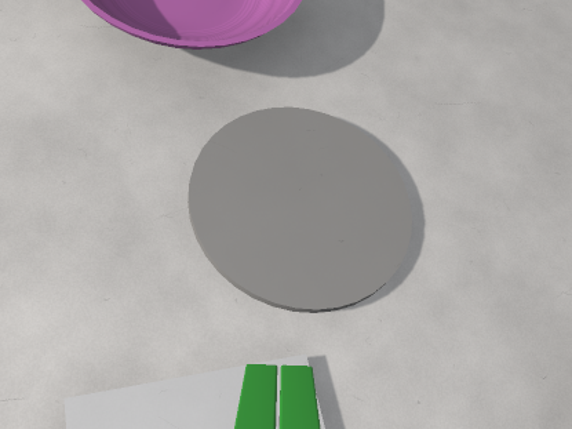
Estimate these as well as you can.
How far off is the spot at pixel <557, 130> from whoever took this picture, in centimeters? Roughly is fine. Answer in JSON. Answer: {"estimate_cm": 35}
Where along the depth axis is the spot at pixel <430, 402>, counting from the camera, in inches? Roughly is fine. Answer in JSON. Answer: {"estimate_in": 10}
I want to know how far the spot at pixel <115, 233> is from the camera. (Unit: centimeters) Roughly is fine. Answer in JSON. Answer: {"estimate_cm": 27}
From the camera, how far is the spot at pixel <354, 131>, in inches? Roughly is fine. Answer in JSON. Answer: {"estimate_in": 12}
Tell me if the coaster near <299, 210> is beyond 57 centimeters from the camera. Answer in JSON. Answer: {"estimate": false}
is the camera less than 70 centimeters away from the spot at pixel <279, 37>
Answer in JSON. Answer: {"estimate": true}
